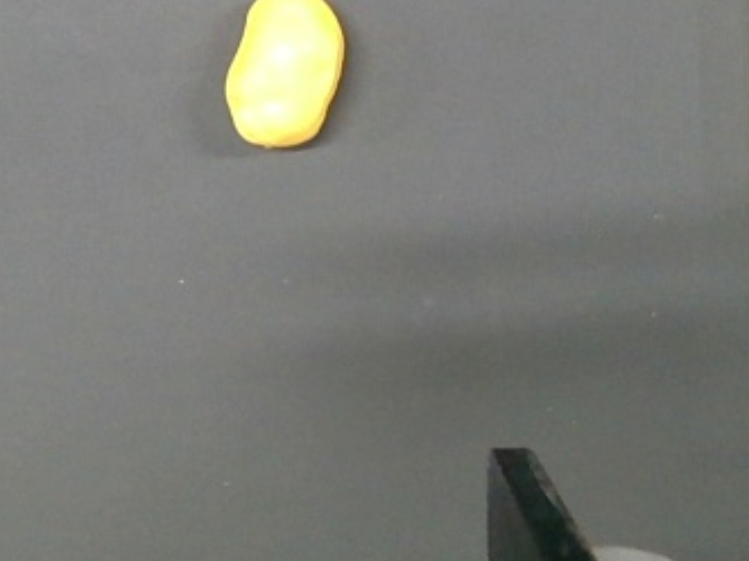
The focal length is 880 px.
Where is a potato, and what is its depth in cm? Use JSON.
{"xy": [283, 68], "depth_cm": 49.3}
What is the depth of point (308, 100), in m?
0.499
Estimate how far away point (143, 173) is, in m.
0.556
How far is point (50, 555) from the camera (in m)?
0.604
